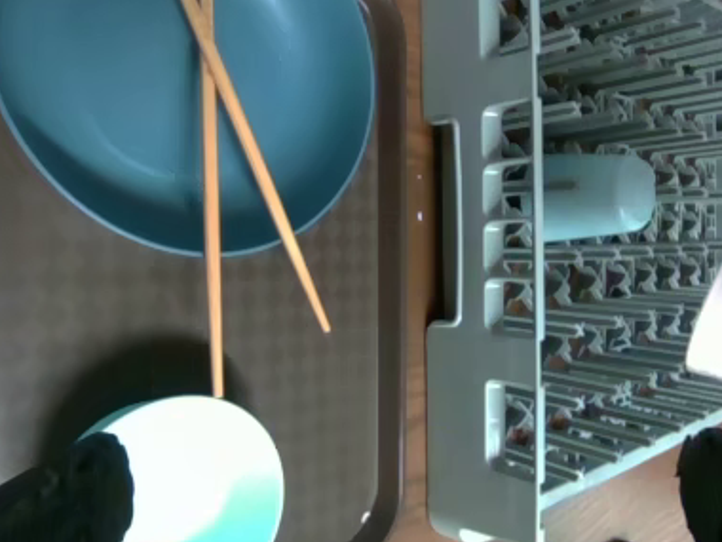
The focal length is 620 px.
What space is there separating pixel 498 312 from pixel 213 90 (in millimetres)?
235

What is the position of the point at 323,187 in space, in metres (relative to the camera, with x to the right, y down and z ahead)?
(-0.021, -0.049, 0.363)

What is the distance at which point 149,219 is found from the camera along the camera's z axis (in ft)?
1.06

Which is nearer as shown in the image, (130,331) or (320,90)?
(130,331)

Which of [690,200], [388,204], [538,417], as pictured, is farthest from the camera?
[690,200]

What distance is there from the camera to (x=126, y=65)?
32.9cm

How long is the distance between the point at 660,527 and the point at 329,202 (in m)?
0.61

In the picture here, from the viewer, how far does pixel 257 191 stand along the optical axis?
0.37 m

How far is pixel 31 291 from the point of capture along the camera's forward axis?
0.31 m

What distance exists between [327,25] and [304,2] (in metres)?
0.02

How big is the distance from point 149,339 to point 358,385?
0.15 m

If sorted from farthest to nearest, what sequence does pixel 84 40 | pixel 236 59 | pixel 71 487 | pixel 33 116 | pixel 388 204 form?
1. pixel 388 204
2. pixel 236 59
3. pixel 84 40
4. pixel 33 116
5. pixel 71 487

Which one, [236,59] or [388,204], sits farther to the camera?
[388,204]

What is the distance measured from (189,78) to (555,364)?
0.40m

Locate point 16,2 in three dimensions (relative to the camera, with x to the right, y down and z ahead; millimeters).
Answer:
(-156, -121, 283)

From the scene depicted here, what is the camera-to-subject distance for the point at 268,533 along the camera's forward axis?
34.3cm

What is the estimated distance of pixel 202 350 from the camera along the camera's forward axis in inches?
14.35

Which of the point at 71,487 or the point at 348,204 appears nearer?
the point at 71,487

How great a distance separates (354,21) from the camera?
36.1 centimetres

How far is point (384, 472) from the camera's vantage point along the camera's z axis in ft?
1.46

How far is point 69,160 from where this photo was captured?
12.13 inches

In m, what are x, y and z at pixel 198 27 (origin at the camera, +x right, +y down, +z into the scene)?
(-0.087, -0.130, 0.330)

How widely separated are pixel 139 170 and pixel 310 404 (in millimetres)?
180
